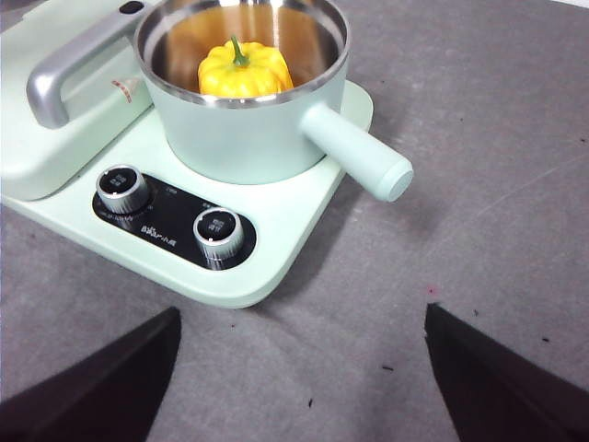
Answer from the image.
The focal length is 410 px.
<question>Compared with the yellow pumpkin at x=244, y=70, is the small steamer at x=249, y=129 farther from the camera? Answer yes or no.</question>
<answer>no</answer>
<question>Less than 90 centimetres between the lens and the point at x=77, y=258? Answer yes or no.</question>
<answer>yes</answer>
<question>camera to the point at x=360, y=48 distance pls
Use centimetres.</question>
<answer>53.6</answer>
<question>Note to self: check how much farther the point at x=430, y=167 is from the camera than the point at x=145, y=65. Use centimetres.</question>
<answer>14.0</answer>
